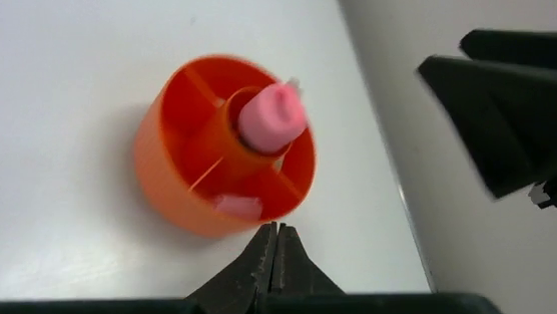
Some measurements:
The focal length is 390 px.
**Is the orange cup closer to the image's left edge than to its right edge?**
Yes.

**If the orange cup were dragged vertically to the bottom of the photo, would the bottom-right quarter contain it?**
No.

